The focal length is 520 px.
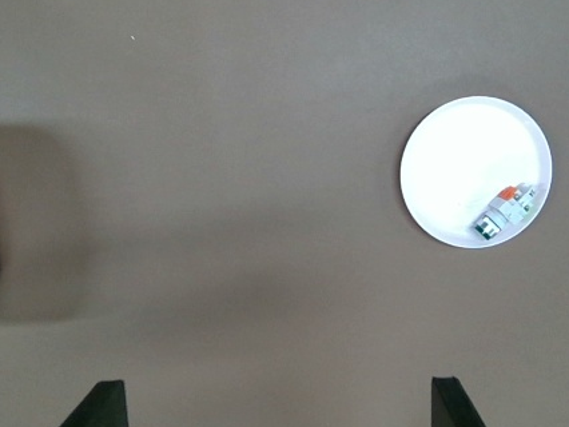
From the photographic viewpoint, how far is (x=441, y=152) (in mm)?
622

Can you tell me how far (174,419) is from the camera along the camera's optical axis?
70.5cm

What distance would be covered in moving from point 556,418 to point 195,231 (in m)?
0.538

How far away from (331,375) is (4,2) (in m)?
0.617

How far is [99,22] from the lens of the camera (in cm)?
62.6

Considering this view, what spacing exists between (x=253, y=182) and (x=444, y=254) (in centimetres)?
25.8

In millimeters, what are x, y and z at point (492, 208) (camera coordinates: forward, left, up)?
(620, -255, 6)

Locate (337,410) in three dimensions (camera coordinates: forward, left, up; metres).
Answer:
(0.689, -0.071, -0.262)

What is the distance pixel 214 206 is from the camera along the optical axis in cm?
65.5

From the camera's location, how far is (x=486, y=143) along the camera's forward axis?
0.615 m

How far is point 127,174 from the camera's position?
0.655 metres

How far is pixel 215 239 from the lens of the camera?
2.170 ft

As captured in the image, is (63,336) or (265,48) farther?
(63,336)

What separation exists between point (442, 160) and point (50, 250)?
1.668ft

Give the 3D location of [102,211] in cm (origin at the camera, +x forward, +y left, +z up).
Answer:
(66.4, 22.9, 0.3)

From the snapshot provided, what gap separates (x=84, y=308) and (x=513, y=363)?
0.564m

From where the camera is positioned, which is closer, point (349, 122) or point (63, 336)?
point (349, 122)

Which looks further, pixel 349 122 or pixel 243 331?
pixel 243 331

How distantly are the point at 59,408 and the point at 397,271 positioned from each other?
486mm

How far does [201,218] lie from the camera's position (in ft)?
2.159

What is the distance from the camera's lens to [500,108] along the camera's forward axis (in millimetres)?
605
